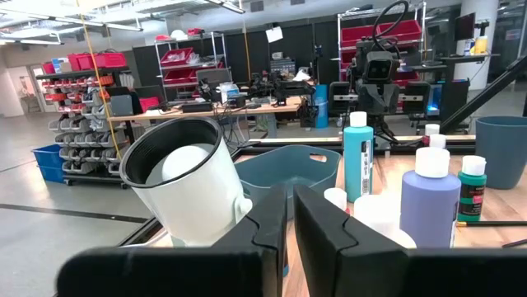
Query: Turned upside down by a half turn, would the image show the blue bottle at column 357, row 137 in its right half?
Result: no
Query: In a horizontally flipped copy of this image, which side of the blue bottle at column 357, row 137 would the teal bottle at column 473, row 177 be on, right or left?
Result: left
